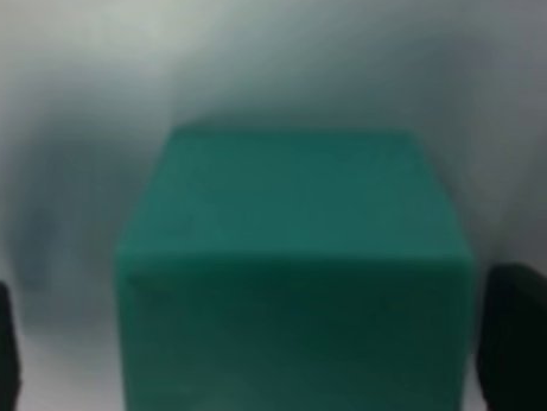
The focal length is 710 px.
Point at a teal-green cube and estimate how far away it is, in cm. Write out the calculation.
Location: (292, 257)
Endpoints: (115, 269), (472, 269)
Apparent size = 472 - 115 = 357 px
True size ≈ 4.3 cm
Depth = focal length · true size / apparent size = 710 · 4.3 / 357 = 8.6 cm
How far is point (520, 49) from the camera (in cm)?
11.1
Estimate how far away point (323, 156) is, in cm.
11.1
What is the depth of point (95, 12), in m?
0.118
